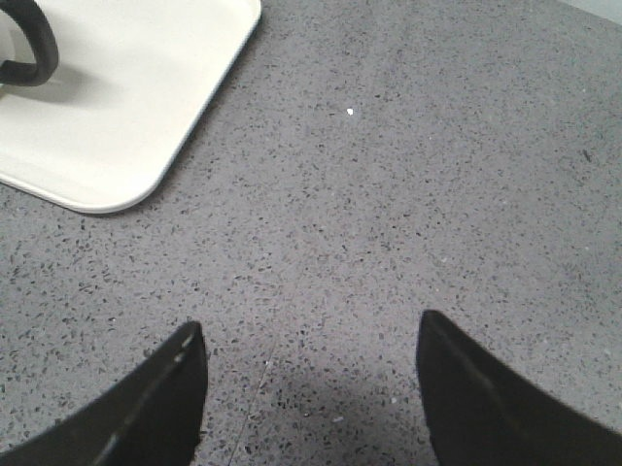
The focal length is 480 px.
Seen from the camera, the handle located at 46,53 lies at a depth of 25.6 cm.
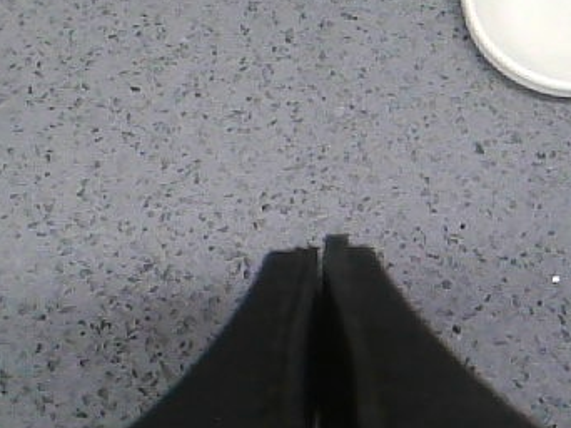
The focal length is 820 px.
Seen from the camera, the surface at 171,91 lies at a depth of 26.6 cm.
